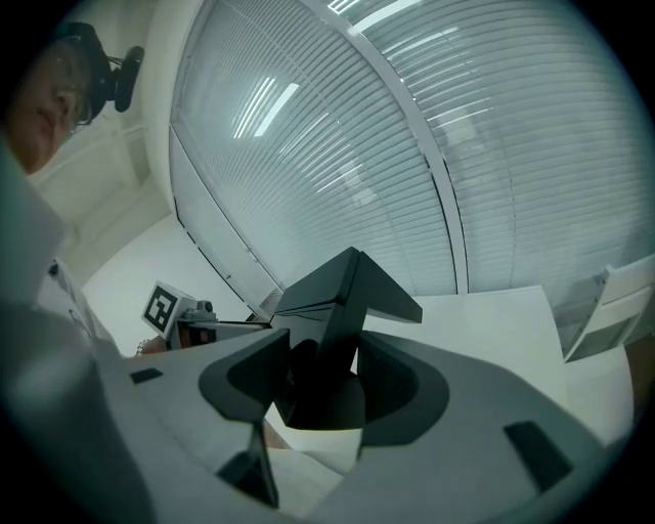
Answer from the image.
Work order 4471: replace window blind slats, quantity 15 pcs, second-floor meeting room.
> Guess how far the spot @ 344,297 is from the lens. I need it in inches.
4.1 inches
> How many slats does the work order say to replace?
The work order says to replace 15 slats.
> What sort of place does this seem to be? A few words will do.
An indoor room, likely an office or lab
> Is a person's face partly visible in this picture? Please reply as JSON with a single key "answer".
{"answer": "yes"}
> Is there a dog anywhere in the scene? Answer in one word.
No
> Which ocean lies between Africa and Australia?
The Indian Ocean lies between Africa and Australia.
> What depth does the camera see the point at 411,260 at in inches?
19.3 inches
